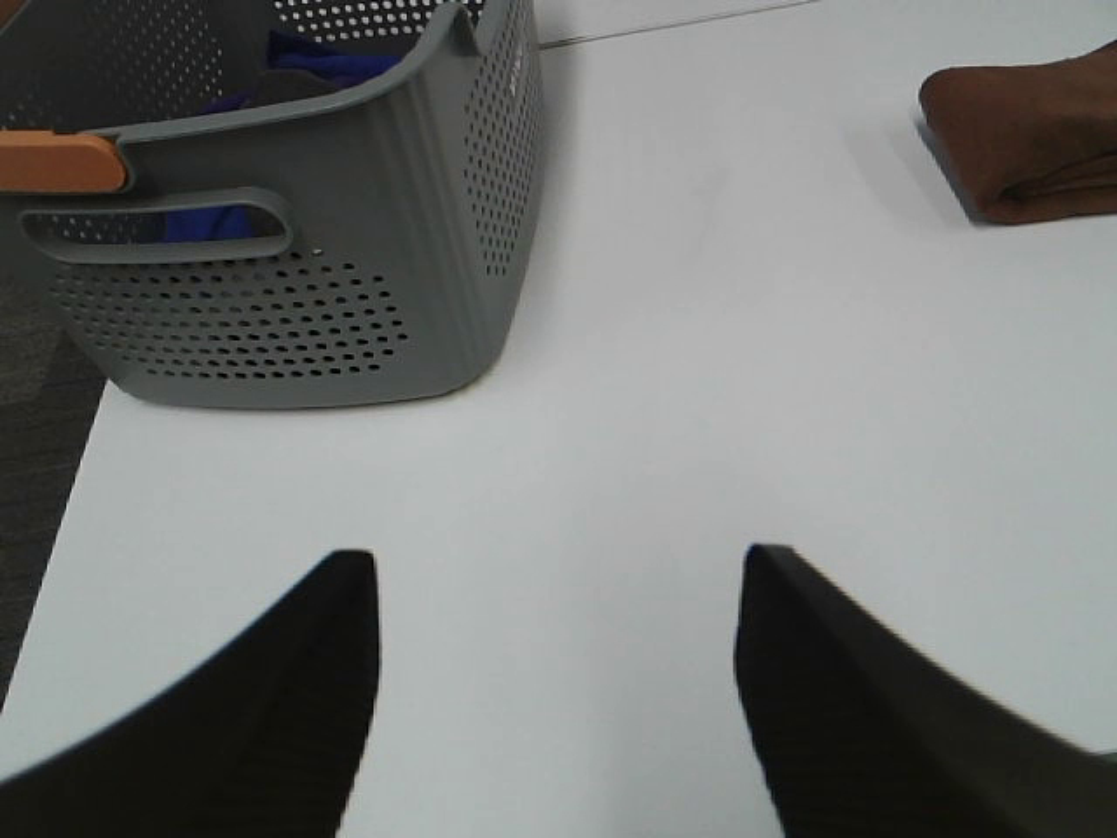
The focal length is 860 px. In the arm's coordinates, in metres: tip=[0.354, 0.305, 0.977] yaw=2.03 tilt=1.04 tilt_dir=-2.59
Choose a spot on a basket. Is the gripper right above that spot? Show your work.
Basket: pixel (297, 261)
Going straight down, the gripper lands: below the picture
Gap right in the picture ~ -0.132 m
Gap up in the picture ~ 0.228 m
Picture right, in the arm's axes = (cos(yaw), sin(yaw)) = (cos(2.03), sin(2.03)) = (-0.443, 0.896)
Picture up, in the arm's axes = (-sin(yaw), cos(yaw)) = (-0.896, -0.443)
Move = gap right * picture right + gap up * picture up = -0.132 * (-0.443, 0.896) + 0.228 * (-0.896, -0.443) = (-0.146, -0.219) m
New position = tip + move = (0.354, 0.305) + (-0.146, -0.219) = (0.208, 0.086) m
Length of the move = sqrt((-0.146)**2 + (-0.219)**2) = 0.263 m
Lined up (within 0.02 m)? 0.263 >= 0.02, so no
